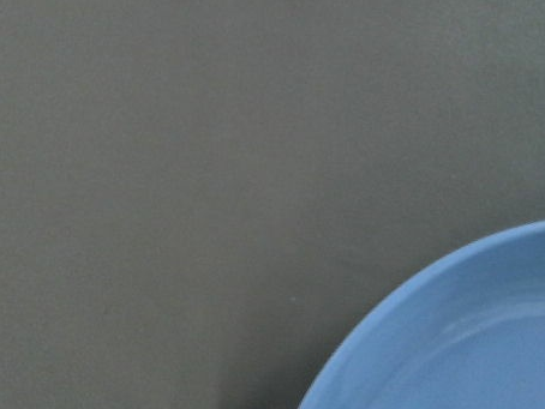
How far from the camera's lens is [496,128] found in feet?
0.608

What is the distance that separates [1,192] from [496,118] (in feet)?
0.511

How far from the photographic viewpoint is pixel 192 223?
0.166 m

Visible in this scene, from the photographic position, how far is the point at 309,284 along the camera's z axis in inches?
6.65

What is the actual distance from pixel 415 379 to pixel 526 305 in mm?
41

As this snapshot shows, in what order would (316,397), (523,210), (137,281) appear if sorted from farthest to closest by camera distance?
(523,210), (137,281), (316,397)

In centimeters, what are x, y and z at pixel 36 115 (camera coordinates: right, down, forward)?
(-6.9, -2.6, 16.4)

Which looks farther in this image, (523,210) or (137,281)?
(523,210)

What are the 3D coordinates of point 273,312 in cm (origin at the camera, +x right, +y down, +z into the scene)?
(0.0, 3.2, 16.6)

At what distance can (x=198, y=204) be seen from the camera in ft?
0.549

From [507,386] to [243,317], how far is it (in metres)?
0.083

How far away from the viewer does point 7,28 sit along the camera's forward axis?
166 millimetres

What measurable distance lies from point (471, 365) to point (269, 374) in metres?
0.061

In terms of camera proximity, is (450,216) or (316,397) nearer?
(316,397)

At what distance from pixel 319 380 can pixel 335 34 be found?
0.108m

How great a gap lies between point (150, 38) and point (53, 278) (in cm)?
7.7

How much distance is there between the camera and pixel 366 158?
17.7 centimetres

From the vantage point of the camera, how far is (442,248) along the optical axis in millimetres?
177

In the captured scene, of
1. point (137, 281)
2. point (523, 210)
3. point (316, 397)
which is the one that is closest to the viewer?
point (316, 397)

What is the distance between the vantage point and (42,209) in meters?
0.160

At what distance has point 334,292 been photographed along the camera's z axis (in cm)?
17.0

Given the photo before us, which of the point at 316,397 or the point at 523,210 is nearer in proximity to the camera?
the point at 316,397

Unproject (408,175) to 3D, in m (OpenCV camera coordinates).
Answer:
(0.043, -0.009, 0.178)
